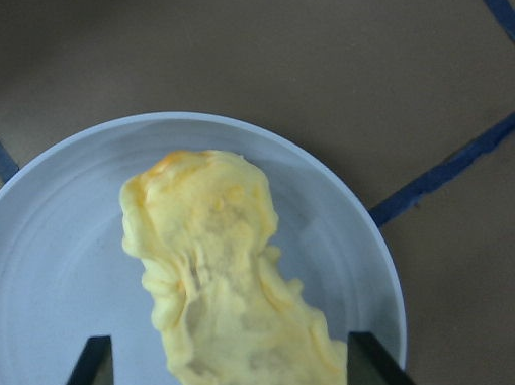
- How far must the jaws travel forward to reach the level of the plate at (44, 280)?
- 6.0 centimeters
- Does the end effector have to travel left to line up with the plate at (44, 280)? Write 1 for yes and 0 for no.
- 1
